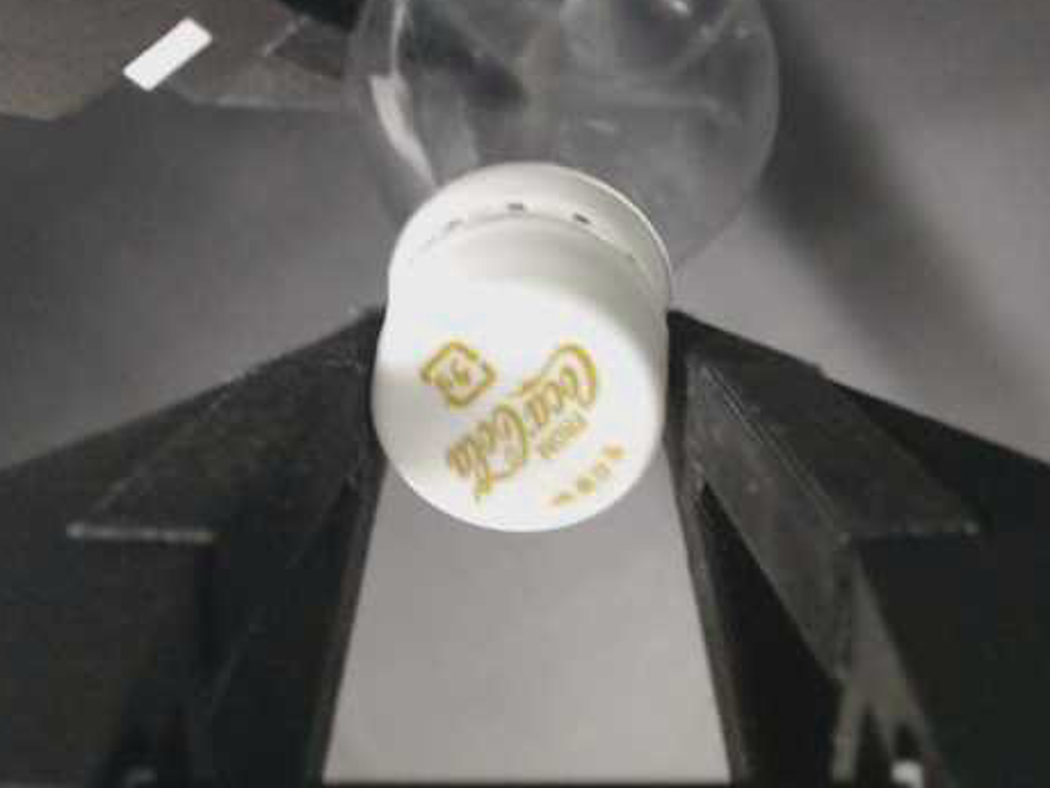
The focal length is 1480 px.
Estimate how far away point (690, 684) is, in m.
0.446
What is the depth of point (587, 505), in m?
0.162
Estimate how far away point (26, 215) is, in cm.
39.4
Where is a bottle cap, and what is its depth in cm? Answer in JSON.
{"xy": [519, 357], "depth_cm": 15.4}
